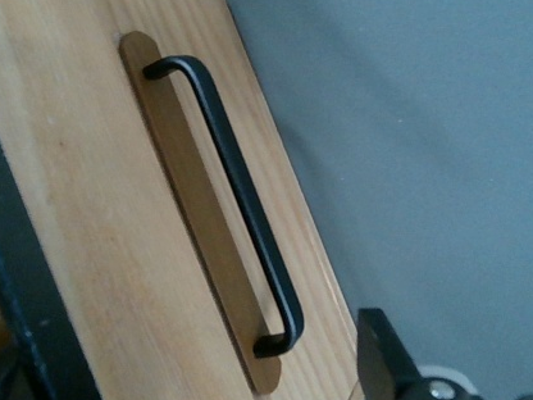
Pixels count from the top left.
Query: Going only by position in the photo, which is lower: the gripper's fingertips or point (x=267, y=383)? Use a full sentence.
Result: Point (x=267, y=383) is lower in the photo.
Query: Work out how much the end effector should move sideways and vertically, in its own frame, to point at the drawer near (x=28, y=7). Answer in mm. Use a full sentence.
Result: To center the drawer near (x=28, y=7) on the tool axis, the gripper moves 78 mm left and 105 mm up.
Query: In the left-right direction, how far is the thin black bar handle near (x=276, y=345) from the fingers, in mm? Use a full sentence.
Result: Taken left-right from the claw, the thin black bar handle near (x=276, y=345) is located 29 mm right.
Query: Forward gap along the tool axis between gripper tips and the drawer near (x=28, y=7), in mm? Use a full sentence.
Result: The forward offset of the drawer near (x=28, y=7) from the gripper's fingertips along the approach axis is 65 mm.
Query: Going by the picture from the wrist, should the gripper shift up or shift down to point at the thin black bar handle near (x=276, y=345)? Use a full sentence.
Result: For the jaws to point directly at the thin black bar handle near (x=276, y=345), the camera frame direction is down.
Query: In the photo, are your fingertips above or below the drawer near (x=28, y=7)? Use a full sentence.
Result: The fingertips appear below the drawer near (x=28, y=7) in the photo.
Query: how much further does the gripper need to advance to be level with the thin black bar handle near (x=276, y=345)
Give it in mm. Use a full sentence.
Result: The axial distance from the jaws to the thin black bar handle near (x=276, y=345) is 96 mm.
